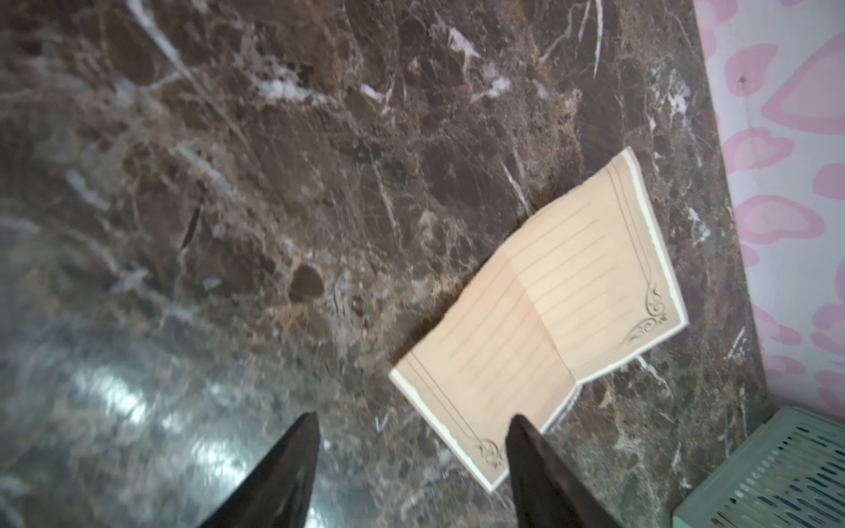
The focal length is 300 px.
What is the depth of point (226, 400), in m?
0.130
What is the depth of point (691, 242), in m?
0.258
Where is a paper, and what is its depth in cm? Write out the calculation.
Pixel: (548, 319)
Opposite edges: (429, 424), (659, 227)
Span in the image = √((659 − 429)² + (424 − 227)²) = 303 px
True span ≈ 18.1 cm
Distance from the camera = focal length × true span / span in the image = 300 × 18.1 / 303 = 17.9 cm
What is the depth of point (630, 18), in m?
0.192
